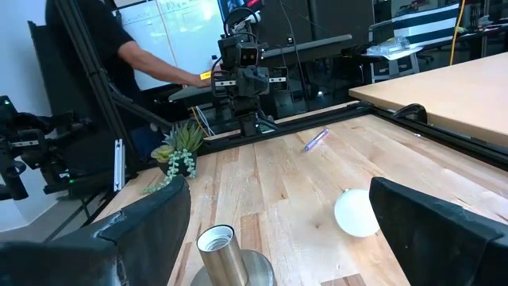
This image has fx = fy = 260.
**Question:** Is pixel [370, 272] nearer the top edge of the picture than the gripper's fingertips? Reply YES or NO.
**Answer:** NO

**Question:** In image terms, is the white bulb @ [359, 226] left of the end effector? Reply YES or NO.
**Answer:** NO

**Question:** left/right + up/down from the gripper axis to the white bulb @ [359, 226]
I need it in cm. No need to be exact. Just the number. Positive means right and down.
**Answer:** (12, 16)

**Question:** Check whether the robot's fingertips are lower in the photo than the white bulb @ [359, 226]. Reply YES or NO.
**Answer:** NO

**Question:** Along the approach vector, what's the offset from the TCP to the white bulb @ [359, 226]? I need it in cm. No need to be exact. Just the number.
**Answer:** 18

